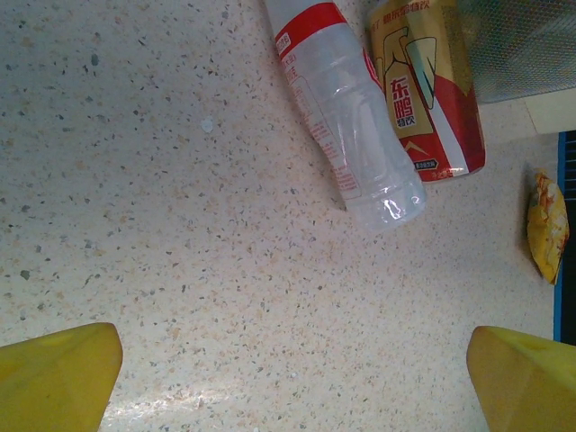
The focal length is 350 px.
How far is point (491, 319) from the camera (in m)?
0.434
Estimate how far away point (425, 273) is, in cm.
34.3
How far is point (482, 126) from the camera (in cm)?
42.7
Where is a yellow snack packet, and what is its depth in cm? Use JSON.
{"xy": [547, 225], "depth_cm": 47.8}
